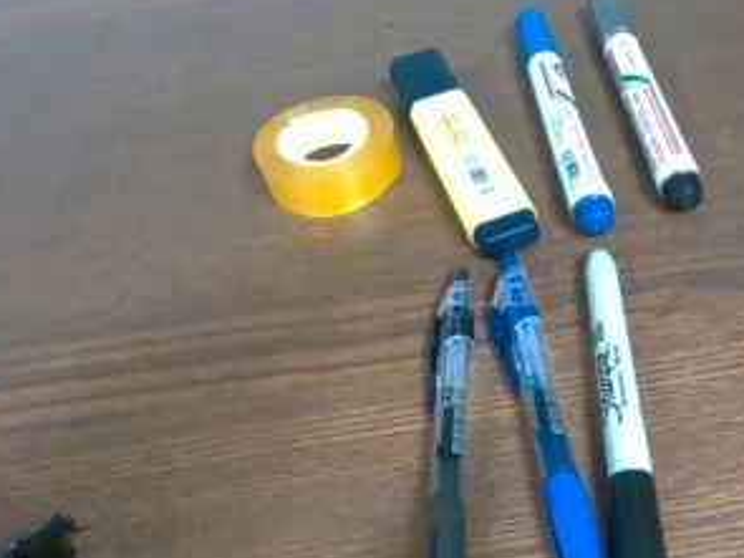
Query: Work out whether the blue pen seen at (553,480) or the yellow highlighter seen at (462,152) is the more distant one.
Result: the yellow highlighter
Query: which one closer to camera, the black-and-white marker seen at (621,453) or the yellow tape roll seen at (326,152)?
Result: the black-and-white marker
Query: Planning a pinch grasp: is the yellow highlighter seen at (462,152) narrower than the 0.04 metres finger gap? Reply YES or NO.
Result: YES
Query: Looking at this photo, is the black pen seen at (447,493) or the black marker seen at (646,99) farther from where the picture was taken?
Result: the black marker
